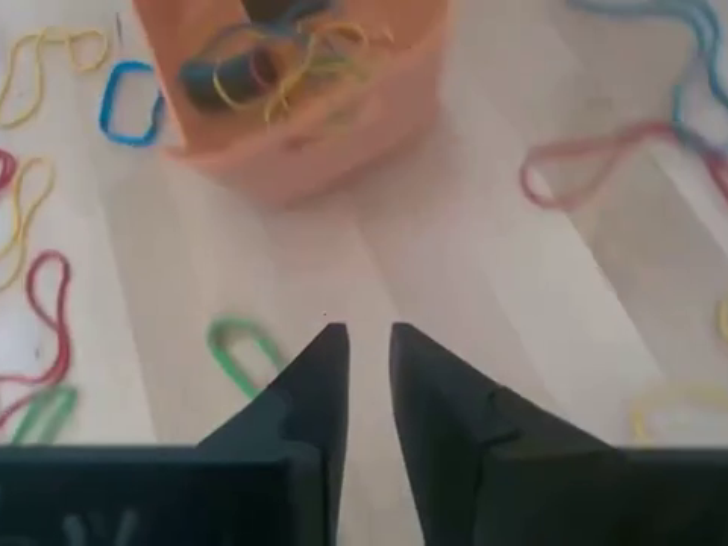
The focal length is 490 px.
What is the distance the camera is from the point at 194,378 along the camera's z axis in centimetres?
25.6

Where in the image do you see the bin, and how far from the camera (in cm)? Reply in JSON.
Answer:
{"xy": [298, 169], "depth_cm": 23.1}

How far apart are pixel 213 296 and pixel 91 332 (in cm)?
7.9

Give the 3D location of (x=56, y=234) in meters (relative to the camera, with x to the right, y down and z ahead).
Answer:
(-0.197, -0.025, 0.300)

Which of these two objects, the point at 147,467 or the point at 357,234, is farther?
the point at 357,234

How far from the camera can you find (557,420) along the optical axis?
69 mm

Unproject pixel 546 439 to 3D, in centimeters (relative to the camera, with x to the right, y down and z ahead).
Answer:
(2.2, 2.1, 6.3)

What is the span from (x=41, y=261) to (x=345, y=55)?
0.747ft

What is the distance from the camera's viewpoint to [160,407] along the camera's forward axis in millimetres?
255

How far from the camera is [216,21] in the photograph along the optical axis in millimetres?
317

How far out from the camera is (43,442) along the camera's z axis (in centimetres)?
26.2

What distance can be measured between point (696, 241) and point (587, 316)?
0.189ft

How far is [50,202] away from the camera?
30.8 cm

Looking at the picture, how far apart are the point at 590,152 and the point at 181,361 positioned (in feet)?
0.771

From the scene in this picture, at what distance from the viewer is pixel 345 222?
0.264 metres

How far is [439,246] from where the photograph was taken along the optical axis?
0.824 ft

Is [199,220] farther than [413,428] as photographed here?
Yes

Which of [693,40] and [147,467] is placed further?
[693,40]

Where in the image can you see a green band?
[238,352]
